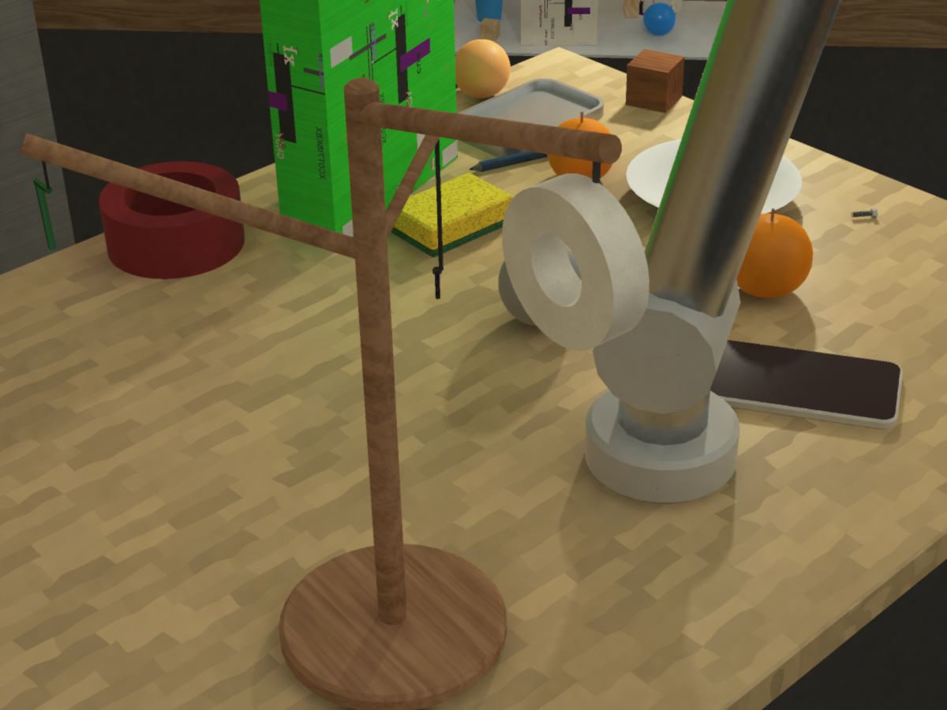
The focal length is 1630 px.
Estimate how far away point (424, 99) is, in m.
1.41
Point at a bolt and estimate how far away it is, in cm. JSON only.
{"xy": [866, 213], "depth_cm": 138.6}
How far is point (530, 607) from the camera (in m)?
0.99
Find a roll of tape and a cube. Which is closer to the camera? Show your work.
Roll of tape: at (170, 235), depth ≈ 130.2 cm
Cube: at (654, 80), depth ≈ 155.3 cm
Compare the depths: 130.2 < 155.3
Closer to the camera: roll of tape
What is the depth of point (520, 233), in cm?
67.4
